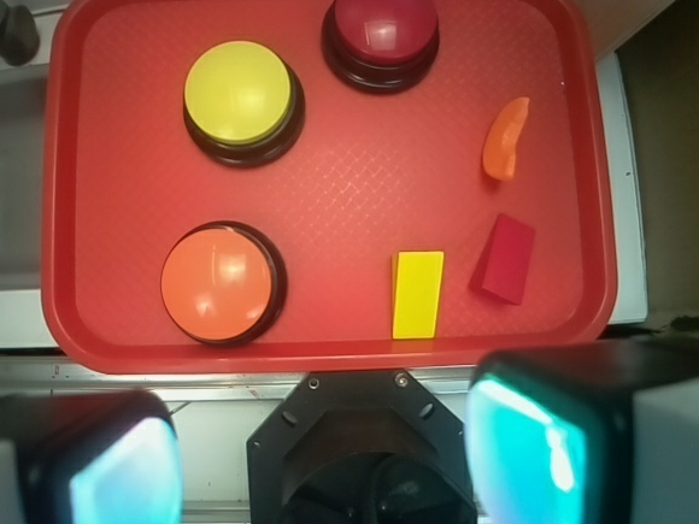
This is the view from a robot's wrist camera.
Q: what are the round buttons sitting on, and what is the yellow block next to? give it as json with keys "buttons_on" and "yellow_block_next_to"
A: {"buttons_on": "red tray", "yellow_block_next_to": "red wedge-shaped block"}
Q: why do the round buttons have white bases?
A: they don't, their bases are dark, close to black.
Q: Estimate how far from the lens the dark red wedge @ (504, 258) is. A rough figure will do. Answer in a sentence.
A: Judging by eye, the dark red wedge @ (504, 258) is 29 cm from the camera.
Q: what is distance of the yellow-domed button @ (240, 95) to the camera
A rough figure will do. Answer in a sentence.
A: Relative to the camera, the yellow-domed button @ (240, 95) sits at a depth of 26 cm.
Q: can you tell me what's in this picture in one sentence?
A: a red tray seen from above holds three round push buttons, two small blocks and a curved orange piece, with parts of a gripper showing at the bottom.
